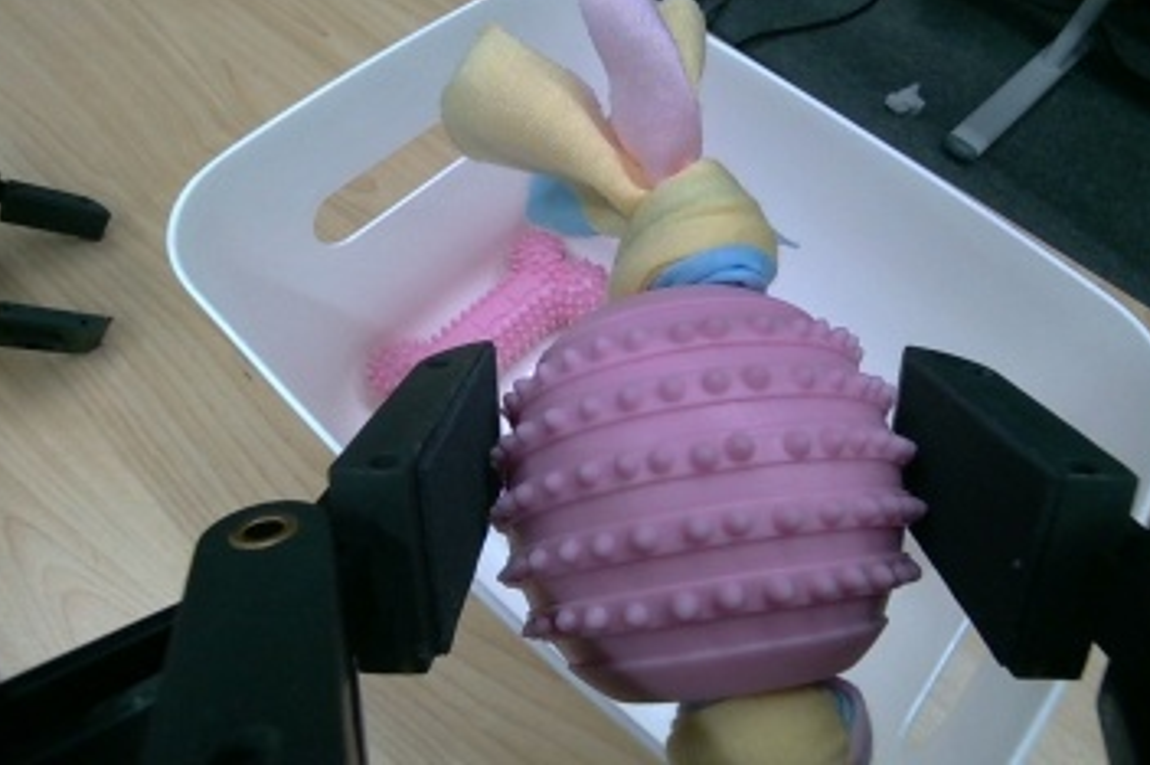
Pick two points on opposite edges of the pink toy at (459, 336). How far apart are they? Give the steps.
Real size ≈ 10.8 cm
Edges: (379, 391), (574, 259)
Size in the image = √((574 - 379)² + (391 - 259)²) = 235 px
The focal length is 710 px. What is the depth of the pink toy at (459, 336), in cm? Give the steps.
Distance from the camera = focal length · real size / size in the image = 710 · 10.8 / 235 = 32.6 cm
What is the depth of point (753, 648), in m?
0.069
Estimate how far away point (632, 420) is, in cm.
7.6
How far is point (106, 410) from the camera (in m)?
0.322
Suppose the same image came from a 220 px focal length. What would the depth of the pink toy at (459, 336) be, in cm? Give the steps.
Distance from the camera = focal length · real size / size in the image = 220 · 10.8 / 235 = 10.1 cm
